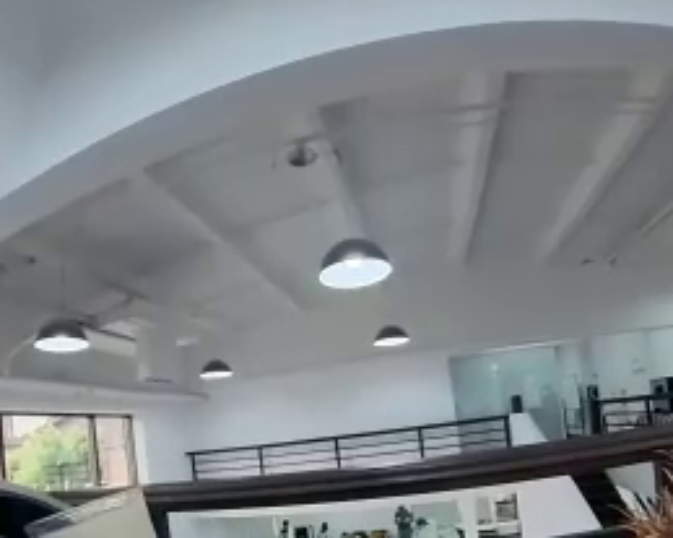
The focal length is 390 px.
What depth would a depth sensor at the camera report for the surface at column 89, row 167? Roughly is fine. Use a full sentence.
The surface at column 89, row 167 sits 1.4 m from the camera.

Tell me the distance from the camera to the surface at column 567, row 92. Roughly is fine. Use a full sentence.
Measured from the camera, the surface at column 567, row 92 is 3.3 m away.

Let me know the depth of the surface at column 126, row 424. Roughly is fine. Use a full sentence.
In camera coordinates, the surface at column 126, row 424 has a depth of 5.9 m.

